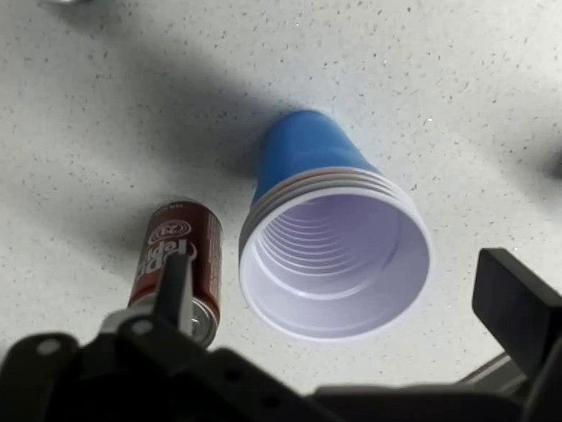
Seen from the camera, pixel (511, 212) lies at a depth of 41.2 cm.
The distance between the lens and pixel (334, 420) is 7.9 cm.
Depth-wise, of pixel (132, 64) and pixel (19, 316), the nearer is pixel (132, 64).
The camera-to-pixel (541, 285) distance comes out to 13.7 cm.
